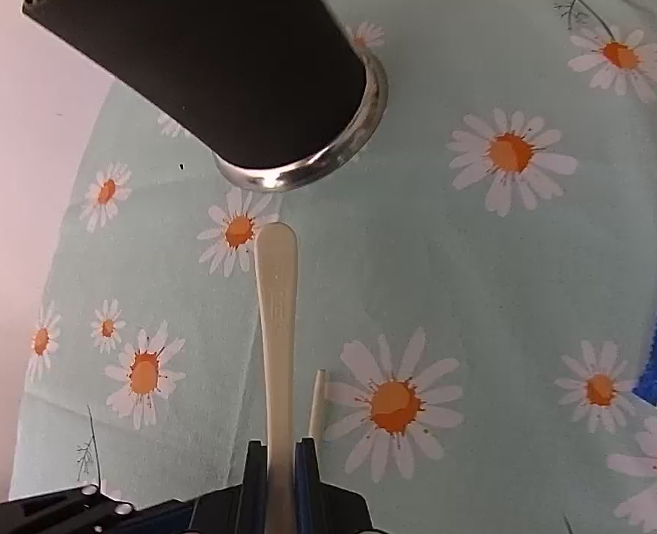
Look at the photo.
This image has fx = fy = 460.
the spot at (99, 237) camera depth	32.2 cm.
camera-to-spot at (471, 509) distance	16.7 cm.
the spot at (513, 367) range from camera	18.1 cm.
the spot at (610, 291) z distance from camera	17.3 cm.
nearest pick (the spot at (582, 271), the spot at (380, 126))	The spot at (582, 271).
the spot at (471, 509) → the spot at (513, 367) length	6.2 cm.
